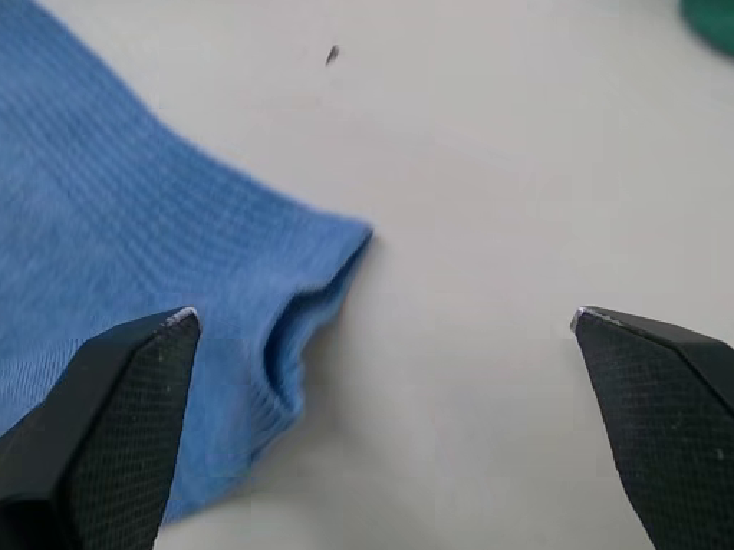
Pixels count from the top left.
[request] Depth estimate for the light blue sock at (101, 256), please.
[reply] Approximately 13.9 centimeters.
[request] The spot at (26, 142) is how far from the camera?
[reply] Approximately 15.7 centimeters.
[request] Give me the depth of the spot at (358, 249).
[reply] Approximately 13.7 centimeters.
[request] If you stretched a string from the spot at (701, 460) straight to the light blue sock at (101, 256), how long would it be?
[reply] Approximately 13.1 centimeters.
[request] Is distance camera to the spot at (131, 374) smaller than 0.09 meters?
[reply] Yes.
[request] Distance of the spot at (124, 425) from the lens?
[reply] Approximately 6.8 centimeters.
